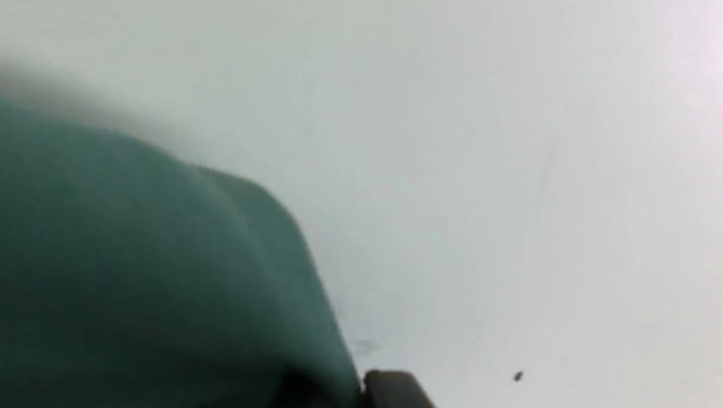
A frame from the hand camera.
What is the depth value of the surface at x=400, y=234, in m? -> 0.138 m
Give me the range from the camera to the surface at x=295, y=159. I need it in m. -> 0.134 m
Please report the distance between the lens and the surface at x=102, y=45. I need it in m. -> 0.128 m
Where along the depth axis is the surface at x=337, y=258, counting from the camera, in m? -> 0.139 m
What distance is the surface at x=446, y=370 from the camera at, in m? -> 0.146 m
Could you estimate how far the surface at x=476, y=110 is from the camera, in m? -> 0.134 m
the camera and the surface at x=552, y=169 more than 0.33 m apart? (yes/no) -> No
